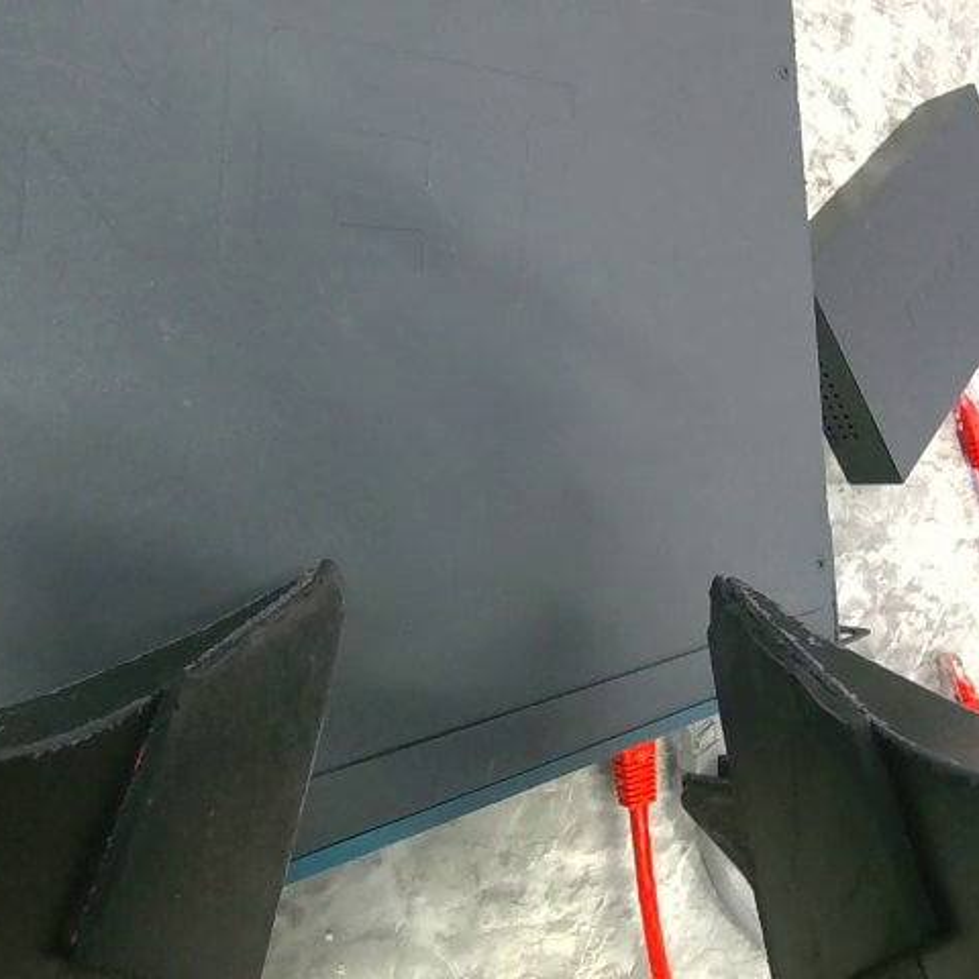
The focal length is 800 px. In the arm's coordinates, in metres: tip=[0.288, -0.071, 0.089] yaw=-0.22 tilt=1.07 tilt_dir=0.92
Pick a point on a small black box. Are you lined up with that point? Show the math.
Small black box: pixel (922, 264)
Where the gripper would land, going straight down: (433, 578)
Offset right in the picture ≈ 0.228 m
Offset up in the picture ≈ 0.121 m
Picture right, in the arm's axes = (cos(yaw), sin(yaw)) = (cos(-0.22), sin(-0.22)) = (0.976, -0.218)
Picture up, in the arm's axes = (-sin(yaw), cos(yaw)) = (0.218, 0.976)
Move = offset right × picture right + offset up × picture up = 0.228 × (0.976, -0.218) + 0.121 × (0.218, 0.976) = (0.249, 0.068) m
New position = tip + move = (0.288, -0.071) + (0.249, 0.068) = (0.537, -0.003) m
Length of the move = √(0.249² + 0.068²) = 0.258 m
Lined up (within 0.02 m)? 0.258 ≥ 0.02, so no
